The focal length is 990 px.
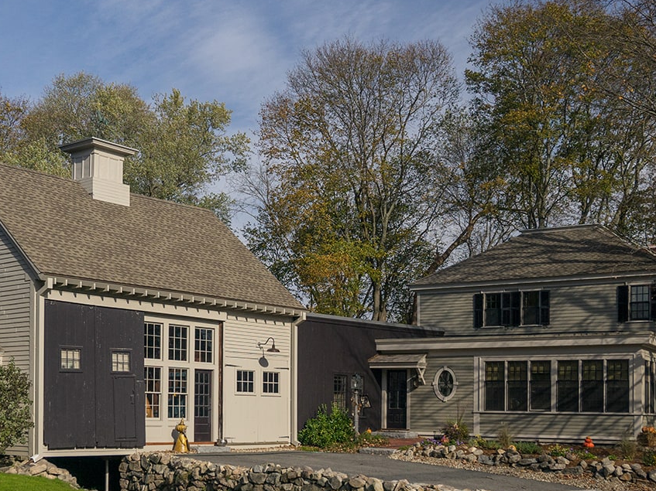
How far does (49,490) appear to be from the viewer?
62.8 feet

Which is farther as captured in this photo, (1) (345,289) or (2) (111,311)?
(1) (345,289)

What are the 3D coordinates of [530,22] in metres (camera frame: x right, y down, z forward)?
(9.15, -10.14, 45.62)

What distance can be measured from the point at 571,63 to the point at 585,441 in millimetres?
21425

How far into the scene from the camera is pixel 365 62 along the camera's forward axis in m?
46.5

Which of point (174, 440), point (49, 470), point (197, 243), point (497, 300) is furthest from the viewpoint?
point (497, 300)

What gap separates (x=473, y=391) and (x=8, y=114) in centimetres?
2715

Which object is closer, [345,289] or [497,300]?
[497,300]

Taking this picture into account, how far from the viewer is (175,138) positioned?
46998 mm

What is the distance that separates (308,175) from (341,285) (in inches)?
214

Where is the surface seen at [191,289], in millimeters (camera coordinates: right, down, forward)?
(-3606, 1167, 26038)

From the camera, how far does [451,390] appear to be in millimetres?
33469

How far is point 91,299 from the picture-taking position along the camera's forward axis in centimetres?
2358

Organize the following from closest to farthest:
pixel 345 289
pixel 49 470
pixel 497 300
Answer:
pixel 49 470, pixel 497 300, pixel 345 289

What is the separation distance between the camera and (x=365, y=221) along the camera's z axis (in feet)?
159

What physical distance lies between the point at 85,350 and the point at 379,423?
14.0 m

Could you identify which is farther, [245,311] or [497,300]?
[497,300]

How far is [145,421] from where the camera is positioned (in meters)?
24.5

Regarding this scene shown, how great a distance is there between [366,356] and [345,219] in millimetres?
15775

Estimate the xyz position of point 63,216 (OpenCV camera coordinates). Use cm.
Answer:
(-695, -75, 2564)

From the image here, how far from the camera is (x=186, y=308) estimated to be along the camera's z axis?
26.0 m

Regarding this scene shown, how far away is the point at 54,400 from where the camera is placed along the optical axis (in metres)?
22.4

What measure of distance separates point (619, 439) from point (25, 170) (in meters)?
19.0
